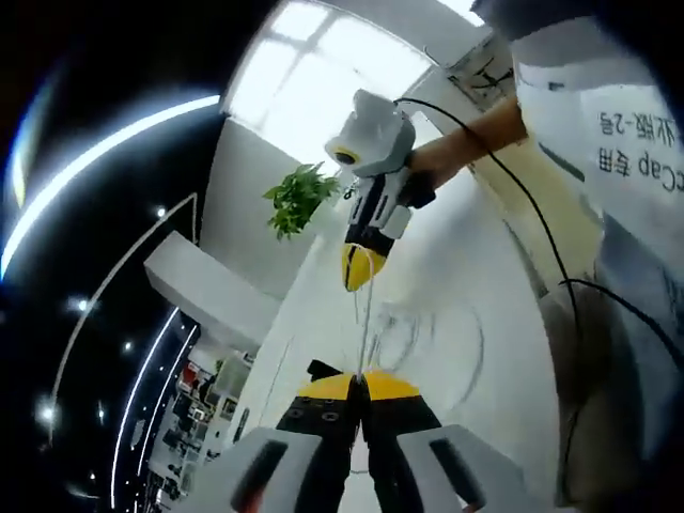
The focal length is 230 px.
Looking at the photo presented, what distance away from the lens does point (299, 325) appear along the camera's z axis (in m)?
0.618

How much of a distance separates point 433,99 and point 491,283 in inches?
88.85

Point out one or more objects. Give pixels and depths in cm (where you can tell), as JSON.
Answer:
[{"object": "white desktop", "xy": [491, 320], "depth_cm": 13.7}, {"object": "potted plant", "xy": [299, 197], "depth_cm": 86.7}, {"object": "black cable", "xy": [539, 213]}, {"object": "thin white earphone wire", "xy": [367, 320]}]

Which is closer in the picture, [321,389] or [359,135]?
[321,389]

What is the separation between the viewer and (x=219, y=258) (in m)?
3.765

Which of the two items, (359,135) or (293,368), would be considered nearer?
(359,135)

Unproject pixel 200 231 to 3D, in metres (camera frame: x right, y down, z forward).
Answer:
(-2.806, -0.742, 3.389)

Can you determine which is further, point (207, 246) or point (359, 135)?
point (207, 246)

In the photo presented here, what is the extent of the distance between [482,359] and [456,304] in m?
0.061

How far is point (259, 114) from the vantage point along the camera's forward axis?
1938 mm

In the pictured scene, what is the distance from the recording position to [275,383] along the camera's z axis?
508mm

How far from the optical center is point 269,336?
1070mm

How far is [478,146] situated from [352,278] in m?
0.223

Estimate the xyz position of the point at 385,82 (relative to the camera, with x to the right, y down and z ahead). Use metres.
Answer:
(0.294, -1.800, 1.579)

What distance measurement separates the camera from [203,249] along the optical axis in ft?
12.265

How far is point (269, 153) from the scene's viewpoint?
7.342ft

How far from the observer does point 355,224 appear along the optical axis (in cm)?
24.6

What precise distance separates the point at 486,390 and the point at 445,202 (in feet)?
0.850
